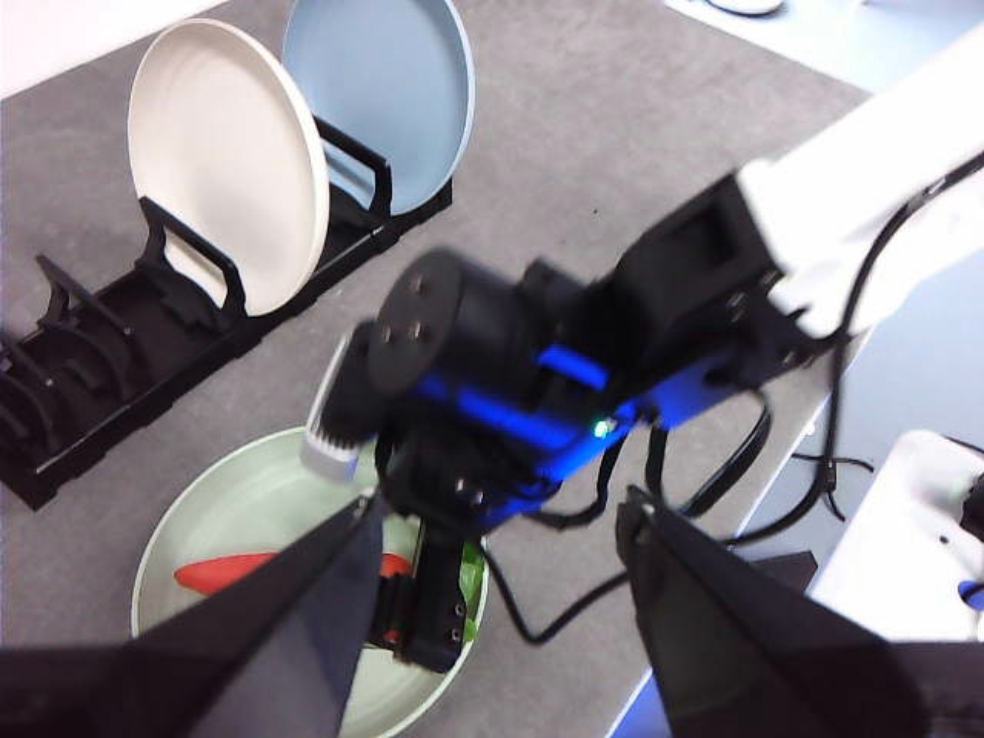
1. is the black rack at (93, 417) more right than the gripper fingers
Nope.
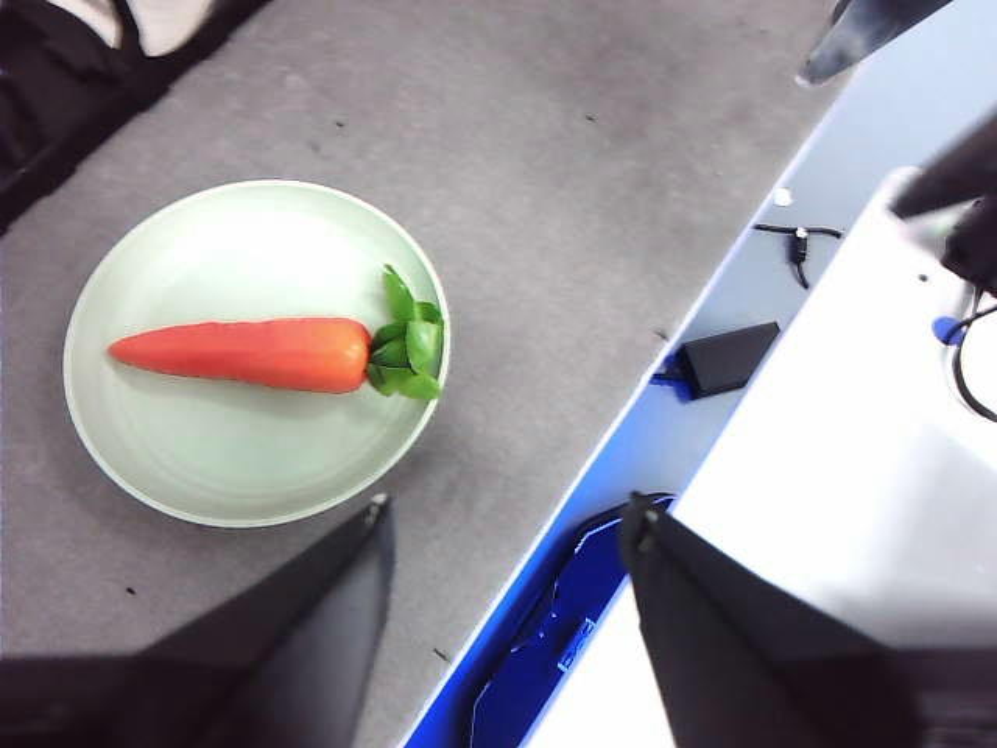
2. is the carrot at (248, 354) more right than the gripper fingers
Nope.
